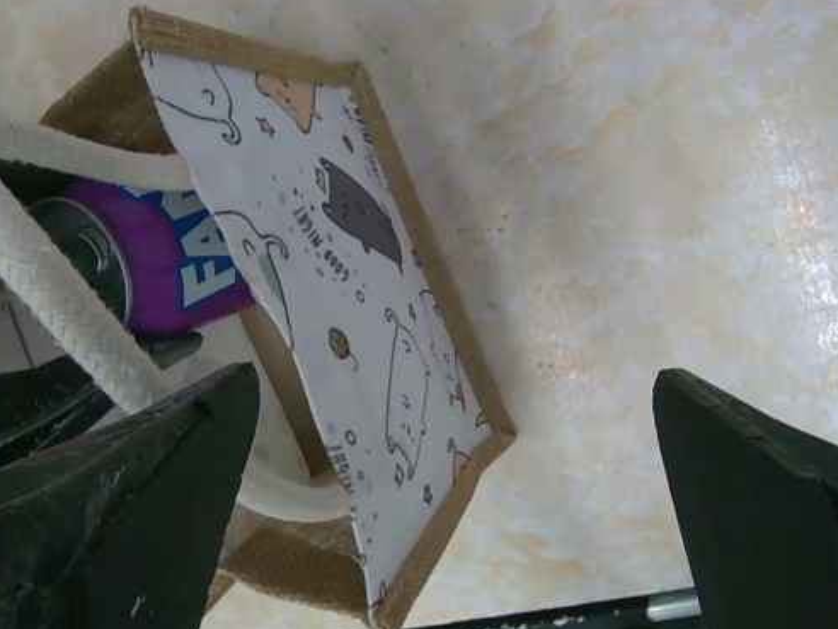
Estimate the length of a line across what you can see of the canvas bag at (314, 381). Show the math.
Physical span ≈ 21.9 cm
Opposite edges: (189, 22), (400, 626)
Span in pixels = sqrt((400 - 189)^2 + (626 - 22)^2) = 640 px
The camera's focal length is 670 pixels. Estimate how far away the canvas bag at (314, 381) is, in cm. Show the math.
Depth = focal length * physical span / span in pixels = 670 * 21.9 / 640 = 22.9 cm
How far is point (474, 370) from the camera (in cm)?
36.1
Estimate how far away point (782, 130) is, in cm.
30.7
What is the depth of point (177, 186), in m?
0.219
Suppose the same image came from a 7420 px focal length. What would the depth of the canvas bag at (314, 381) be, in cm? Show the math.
Depth = focal length * physical span / span in pixels = 7420 * 21.9 / 640 = 253.9 cm
